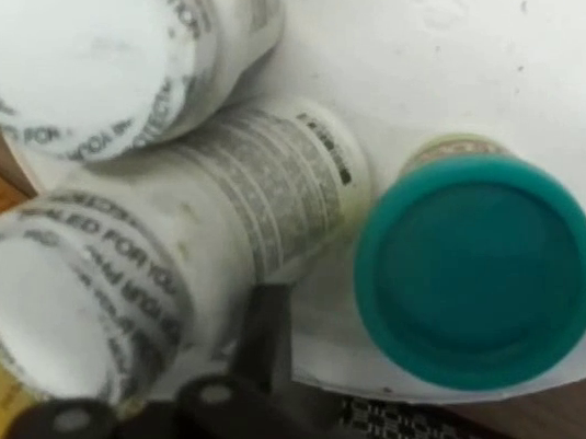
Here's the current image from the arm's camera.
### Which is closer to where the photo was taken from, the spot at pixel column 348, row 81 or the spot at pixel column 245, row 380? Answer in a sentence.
Comparing the spot at pixel column 348, row 81 with the spot at pixel column 245, row 380, the nearer to the camera is the spot at pixel column 245, row 380.

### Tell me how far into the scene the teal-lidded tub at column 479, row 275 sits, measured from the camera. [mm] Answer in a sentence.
The teal-lidded tub at column 479, row 275 has a depth from the camera of 164 mm.

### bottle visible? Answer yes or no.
Yes

